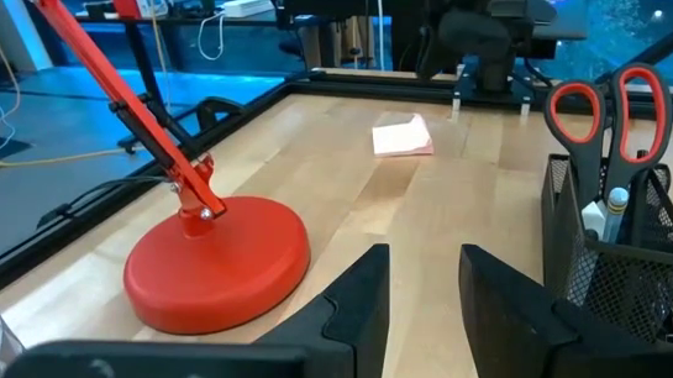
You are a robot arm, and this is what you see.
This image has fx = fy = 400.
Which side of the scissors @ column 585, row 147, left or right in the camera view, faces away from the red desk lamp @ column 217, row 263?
right
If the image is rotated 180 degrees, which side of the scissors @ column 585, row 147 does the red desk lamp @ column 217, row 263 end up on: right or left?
right
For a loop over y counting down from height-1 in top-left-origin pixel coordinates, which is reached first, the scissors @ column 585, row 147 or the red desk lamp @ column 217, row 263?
the red desk lamp
